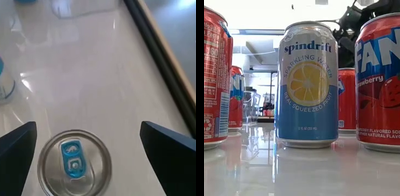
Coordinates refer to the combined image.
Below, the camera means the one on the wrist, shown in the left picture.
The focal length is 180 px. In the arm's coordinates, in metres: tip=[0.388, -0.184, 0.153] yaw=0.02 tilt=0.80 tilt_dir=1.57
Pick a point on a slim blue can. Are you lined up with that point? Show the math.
Slim blue can: pixel (73, 162)
Spot straight below the gripper: (79, 157)
Error right in the image ≈ -0.008 m
Error up in the image ≈ -0.006 m
Image right, in the arm's axes = (cos(yaw), sin(yaw)) = (cos(0.02), sin(0.02)) = (1.000, 0.020)
Image up, in the arm's axes = (-sin(yaw), cos(yaw)) = (-0.020, 1.000)
Move = error right × image right + error up × image up = -0.008 × (1.000, 0.020) + (-0.006) × (-0.020, 1.000) = (-0.008, -0.006) m
Target = tip + move = (0.388, -0.184) + (-0.008, -0.006) = (0.380, -0.190) m
Distance to move = √((-0.008)² + (-0.006)²) = 0.010 m
Lined up (within 0.02 m)? 0.010 < 0.02, so yes
